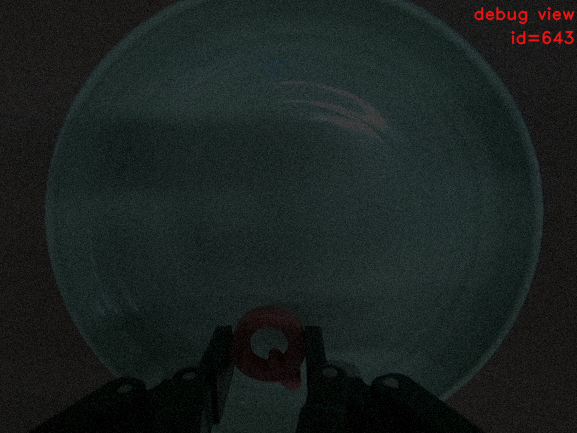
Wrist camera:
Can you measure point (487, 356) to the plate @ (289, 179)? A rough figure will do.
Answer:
116 millimetres
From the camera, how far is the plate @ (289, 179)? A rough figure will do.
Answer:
155 millimetres
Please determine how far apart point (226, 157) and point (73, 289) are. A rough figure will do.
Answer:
85 millimetres
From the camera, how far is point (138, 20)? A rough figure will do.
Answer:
143 millimetres
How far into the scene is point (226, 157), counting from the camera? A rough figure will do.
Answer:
153 millimetres
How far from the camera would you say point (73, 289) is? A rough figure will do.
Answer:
146 millimetres
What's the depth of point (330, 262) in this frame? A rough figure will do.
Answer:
165 millimetres
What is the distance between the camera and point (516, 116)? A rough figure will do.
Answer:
124 millimetres
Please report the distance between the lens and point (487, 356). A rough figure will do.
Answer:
150 millimetres
